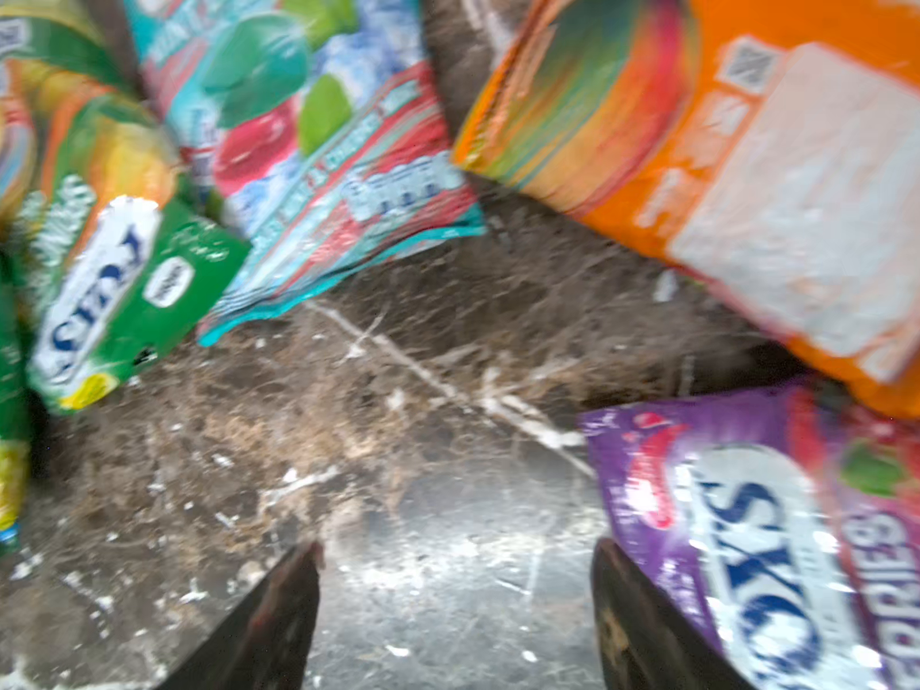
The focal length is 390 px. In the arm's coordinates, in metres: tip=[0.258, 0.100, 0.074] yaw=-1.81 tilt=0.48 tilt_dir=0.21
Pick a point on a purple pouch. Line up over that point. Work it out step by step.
Purple pouch: at (813, 525)
Where the gripper would land: (485, 467)
Error right in the picture: about 0.095 m
Error up in the picture: about 0.002 m
Picture right, in the arm's axes = (cos(yaw), sin(yaw)) = (cos(-1.81), sin(-1.81)) = (-0.237, -0.972)
Picture up, in the arm's axes = (-sin(yaw), cos(yaw)) = (0.972, -0.237)
Move = error right * picture right + error up * picture up = 0.095 * (-0.237, -0.972) + 0.002 * (0.972, -0.237) = (-0.021, -0.093) m
Target = tip + move = (0.258, 0.100) + (-0.021, -0.093) = (0.237, 0.007) m
Length of the move = sqrt((-0.021)^2 + (-0.093)^2) = 0.095 m
Lined up before moving (within 0.02 m)? 0.095 >= 0.02, so no
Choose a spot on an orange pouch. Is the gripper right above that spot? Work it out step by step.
Orange pouch: at (774, 142)
Where the gripper would land: (485, 467)
Error right in the picture: about 0.081 m
Error up in the picture: about 0.099 m
Picture right, in the arm's axes = (cos(yaw), sin(yaw)) = (cos(-1.81), sin(-1.81)) = (-0.237, -0.972)
Picture up, in the arm's axes = (-sin(yaw), cos(yaw)) = (0.972, -0.237)
Move = error right * picture right + error up * picture up = 0.081 * (-0.237, -0.972) + 0.099 * (0.972, -0.237) = (0.077, -0.102) m
Target = tip + move = (0.258, 0.100) + (0.077, -0.102) = (0.335, -0.002) m
Length of the move = sqrt(0.077^2 + (-0.102)^2) = 0.128 m
Lined up (within 0.02 m)? 0.128 >= 0.02, so no
